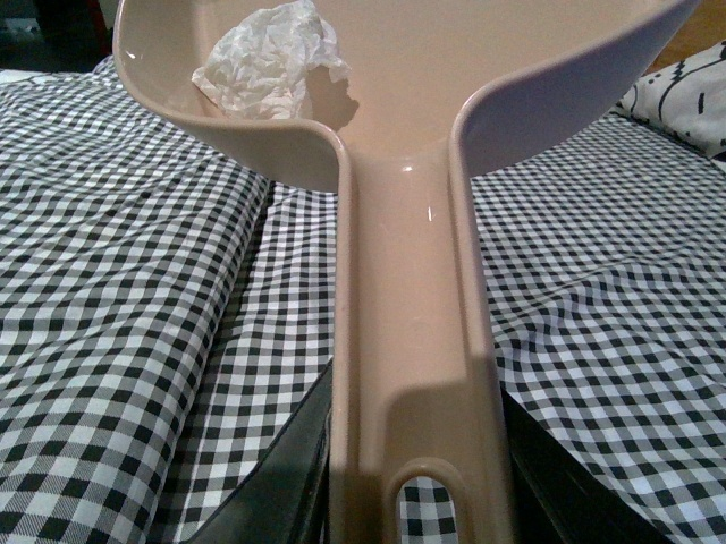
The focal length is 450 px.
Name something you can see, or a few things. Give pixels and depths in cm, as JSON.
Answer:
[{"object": "crumpled white paper scrap", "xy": [267, 68], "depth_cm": 18.0}, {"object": "beige plastic dustpan", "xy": [414, 283], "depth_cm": 10.0}]

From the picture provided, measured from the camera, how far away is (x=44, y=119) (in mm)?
687

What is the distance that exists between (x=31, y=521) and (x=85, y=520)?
0.023 m

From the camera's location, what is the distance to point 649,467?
328 mm

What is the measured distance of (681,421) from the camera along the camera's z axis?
0.359 m

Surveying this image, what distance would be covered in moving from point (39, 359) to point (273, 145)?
0.299m

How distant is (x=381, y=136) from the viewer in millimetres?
178

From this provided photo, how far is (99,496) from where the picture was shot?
9.32 inches

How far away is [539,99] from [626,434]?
335 mm

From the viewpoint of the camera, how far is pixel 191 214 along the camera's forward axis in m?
0.486

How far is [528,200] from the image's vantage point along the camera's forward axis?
699mm

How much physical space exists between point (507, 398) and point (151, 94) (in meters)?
0.156

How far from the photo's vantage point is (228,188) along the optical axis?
1.826ft

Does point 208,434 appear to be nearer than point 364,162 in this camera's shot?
No

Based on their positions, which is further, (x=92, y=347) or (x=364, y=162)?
(x=92, y=347)

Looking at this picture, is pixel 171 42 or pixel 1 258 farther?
pixel 1 258

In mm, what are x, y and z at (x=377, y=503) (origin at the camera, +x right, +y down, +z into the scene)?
(2, 38, 75)

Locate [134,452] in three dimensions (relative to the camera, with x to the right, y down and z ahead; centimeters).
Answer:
(-13.4, 10.3, 26.4)
